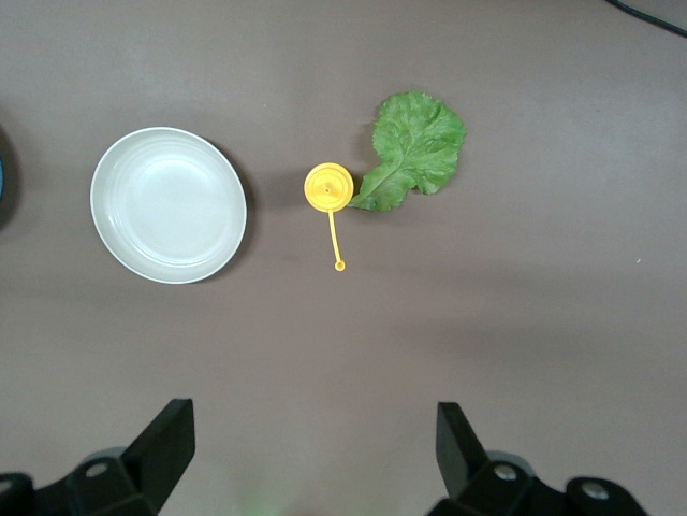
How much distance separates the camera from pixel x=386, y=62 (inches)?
19.8 in
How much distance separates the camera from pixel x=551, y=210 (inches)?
21.3 in
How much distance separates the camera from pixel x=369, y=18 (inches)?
19.4 in
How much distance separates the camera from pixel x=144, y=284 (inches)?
22.5 in
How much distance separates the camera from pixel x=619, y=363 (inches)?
23.2 in
